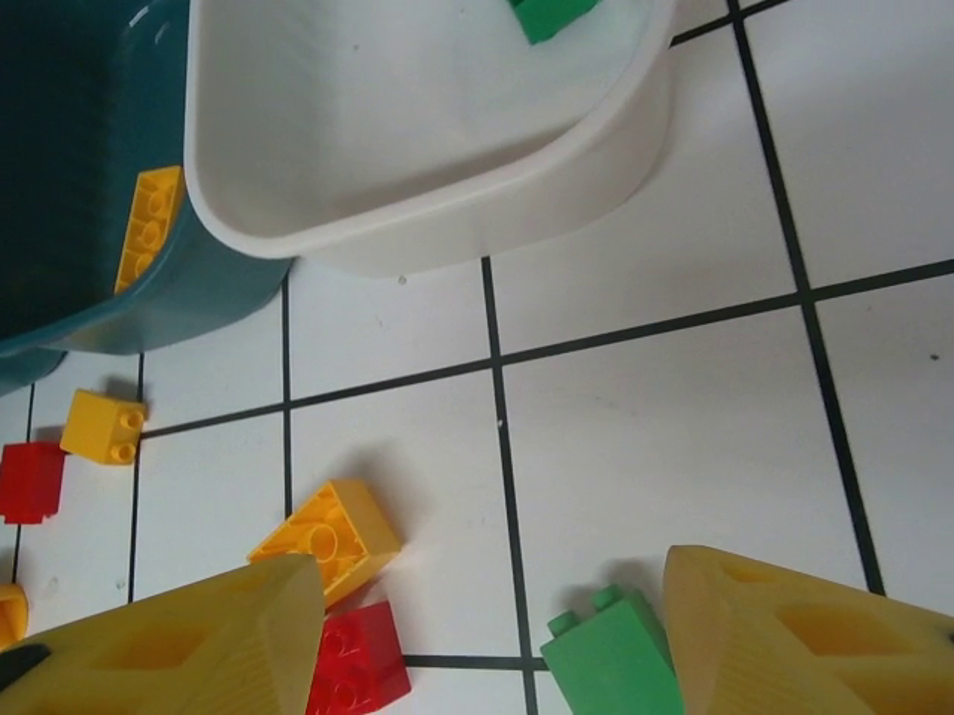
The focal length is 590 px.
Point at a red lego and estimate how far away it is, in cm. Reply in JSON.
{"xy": [32, 468], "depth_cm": 30.6}
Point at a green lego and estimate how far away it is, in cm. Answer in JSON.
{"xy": [607, 659], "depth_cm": 16.3}
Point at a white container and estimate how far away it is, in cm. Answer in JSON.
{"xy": [379, 137], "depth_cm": 24.9}
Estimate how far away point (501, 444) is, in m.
0.205
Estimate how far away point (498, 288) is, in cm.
21.6
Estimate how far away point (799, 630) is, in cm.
6.9
